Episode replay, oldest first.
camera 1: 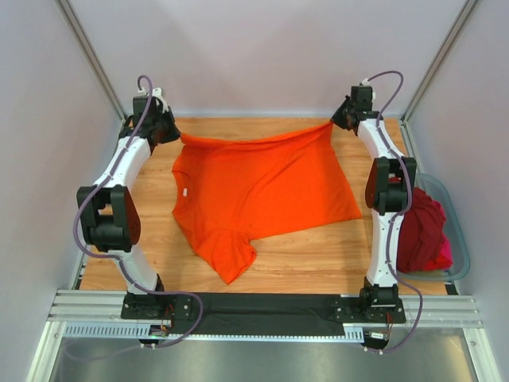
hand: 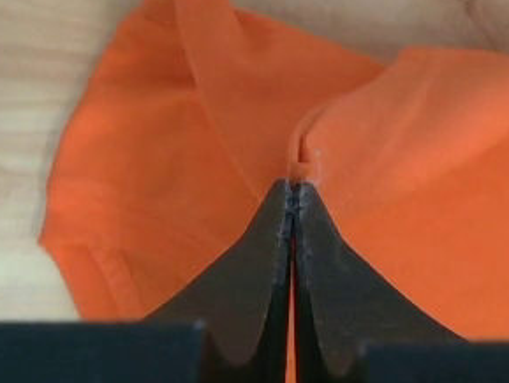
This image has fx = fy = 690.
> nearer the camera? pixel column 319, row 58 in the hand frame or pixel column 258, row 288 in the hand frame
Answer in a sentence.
It looks like pixel column 258, row 288 in the hand frame is nearer.
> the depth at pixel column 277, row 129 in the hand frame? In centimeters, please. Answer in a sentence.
I'd say 30.3 cm.
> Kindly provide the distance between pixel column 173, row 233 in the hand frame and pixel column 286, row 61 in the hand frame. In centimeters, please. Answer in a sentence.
My estimate is 9.2 cm.
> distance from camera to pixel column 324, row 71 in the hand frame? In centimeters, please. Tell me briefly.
Approximately 31.6 cm.
